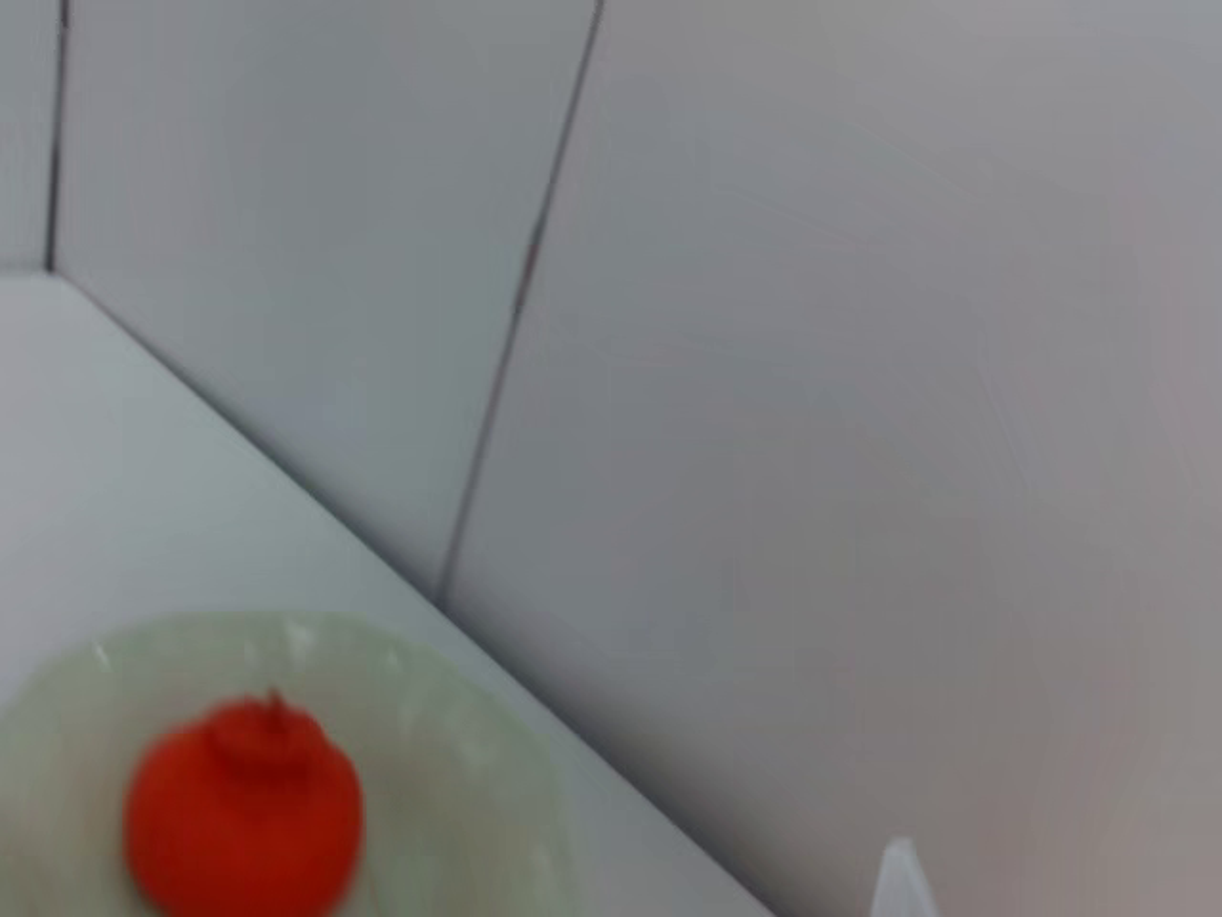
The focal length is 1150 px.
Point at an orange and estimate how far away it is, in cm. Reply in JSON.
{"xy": [245, 812], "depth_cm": 41.2}
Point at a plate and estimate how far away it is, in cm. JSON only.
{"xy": [461, 784], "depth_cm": 49.0}
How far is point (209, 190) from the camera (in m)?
0.701
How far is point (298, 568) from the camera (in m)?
0.623
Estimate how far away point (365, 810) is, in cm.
48.0
